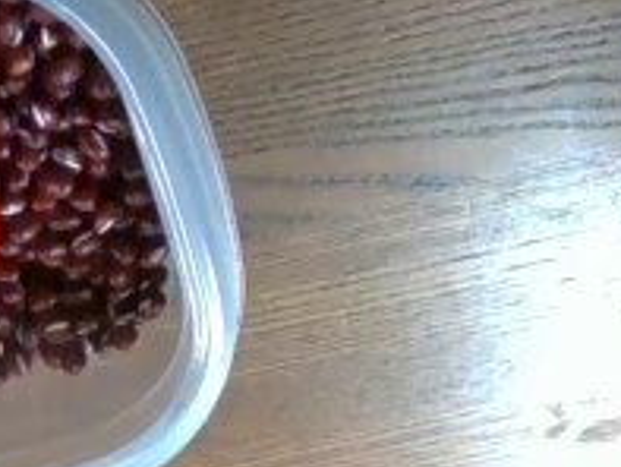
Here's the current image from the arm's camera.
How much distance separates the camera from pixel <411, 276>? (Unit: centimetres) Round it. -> ~27 cm
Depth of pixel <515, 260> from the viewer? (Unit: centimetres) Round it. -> ~27 cm
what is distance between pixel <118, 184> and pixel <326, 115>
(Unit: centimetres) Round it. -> ~7 cm
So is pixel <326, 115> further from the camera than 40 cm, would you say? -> Nope
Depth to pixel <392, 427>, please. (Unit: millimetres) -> ~296 mm
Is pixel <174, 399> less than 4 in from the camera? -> Nope
